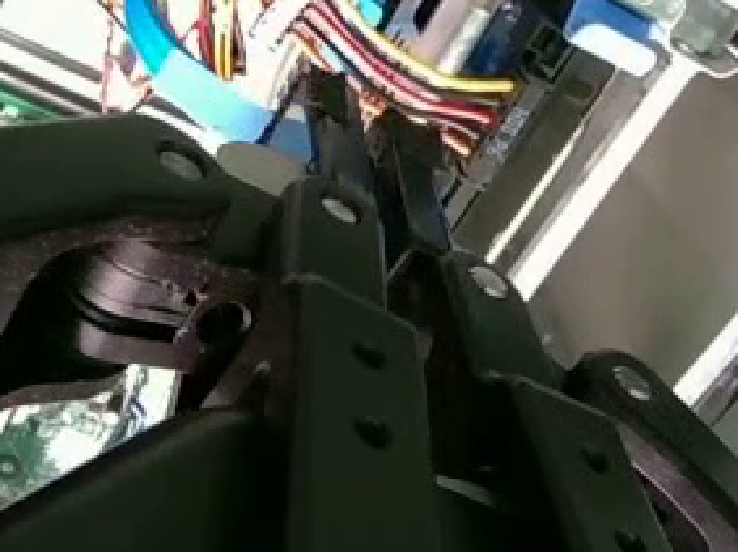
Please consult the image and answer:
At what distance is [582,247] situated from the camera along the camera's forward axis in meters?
0.338

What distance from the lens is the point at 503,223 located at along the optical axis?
0.222 metres

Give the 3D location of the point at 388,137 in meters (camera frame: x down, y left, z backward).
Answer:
(-0.021, -0.003, -0.156)

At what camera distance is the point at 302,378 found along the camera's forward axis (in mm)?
86

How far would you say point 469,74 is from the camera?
20.4 cm

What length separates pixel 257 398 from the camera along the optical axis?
0.095m

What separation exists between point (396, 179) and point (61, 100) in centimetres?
23.1

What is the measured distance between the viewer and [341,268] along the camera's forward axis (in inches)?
4.45

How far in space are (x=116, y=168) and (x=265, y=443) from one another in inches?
1.34

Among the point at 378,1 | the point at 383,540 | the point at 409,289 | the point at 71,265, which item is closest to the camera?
the point at 383,540

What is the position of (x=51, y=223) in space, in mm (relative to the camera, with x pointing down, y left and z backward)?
(-5, 29, -92)

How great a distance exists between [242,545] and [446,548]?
0.019 meters

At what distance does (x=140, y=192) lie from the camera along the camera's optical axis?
4.06 inches

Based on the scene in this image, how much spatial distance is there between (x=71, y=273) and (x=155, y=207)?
0.011m

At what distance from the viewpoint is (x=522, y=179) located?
8.50 inches

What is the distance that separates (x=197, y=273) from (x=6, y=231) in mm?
27

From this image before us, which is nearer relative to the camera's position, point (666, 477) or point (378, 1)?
point (666, 477)

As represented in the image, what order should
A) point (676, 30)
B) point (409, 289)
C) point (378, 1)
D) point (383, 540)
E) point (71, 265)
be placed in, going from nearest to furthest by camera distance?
point (383, 540)
point (71, 265)
point (409, 289)
point (676, 30)
point (378, 1)

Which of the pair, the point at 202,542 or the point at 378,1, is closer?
the point at 202,542

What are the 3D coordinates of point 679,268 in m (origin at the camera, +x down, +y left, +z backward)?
(-0.002, -0.082, -0.283)

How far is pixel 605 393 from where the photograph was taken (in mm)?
121

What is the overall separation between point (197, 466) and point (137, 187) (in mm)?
34
